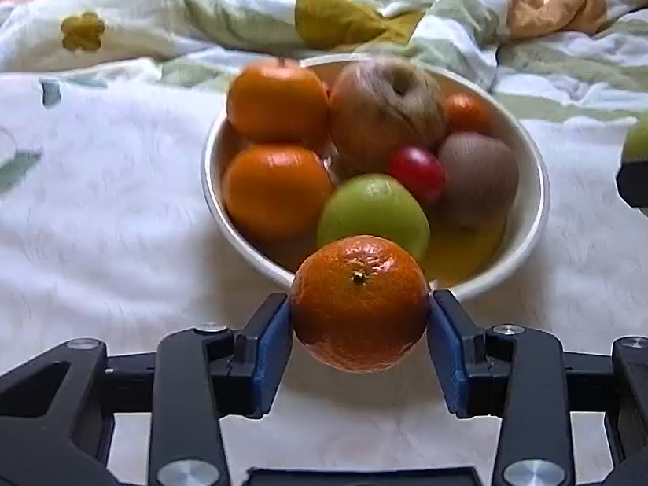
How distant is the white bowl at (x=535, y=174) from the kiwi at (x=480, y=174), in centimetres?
Around 4.0 cm.
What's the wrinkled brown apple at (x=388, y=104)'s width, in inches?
I'd estimate 2.6 in.
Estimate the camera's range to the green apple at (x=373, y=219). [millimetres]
The camera is 271 mm from the green apple at (x=373, y=219).
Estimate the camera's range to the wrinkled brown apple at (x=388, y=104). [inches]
12.2 in, roughly.
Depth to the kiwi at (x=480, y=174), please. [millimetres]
Close to 310 mm.
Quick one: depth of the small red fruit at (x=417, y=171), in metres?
Looks like 0.297 m.
